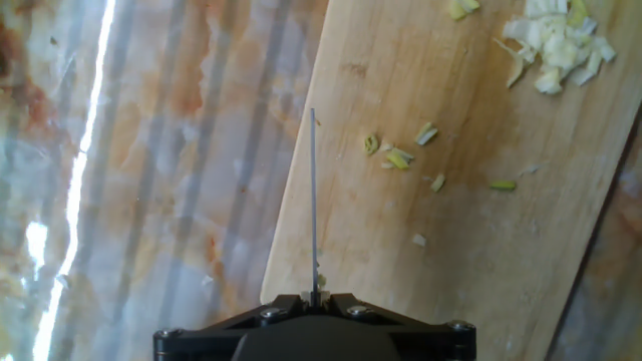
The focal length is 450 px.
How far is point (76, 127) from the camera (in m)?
0.38
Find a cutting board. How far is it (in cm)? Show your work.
Position in the image: (413, 66)
Endpoints: (317, 179), (611, 179)
Apparent size = 611 - 317 = 294 px
Physical size ~ 21.9 cm
Depth = focal length * physical size / apparent size = 450 * 21.9 / 294 = 33.5 cm
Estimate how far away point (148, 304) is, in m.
0.40
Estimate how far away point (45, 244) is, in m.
0.40
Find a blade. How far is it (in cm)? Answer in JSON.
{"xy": [313, 125], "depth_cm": 34.5}
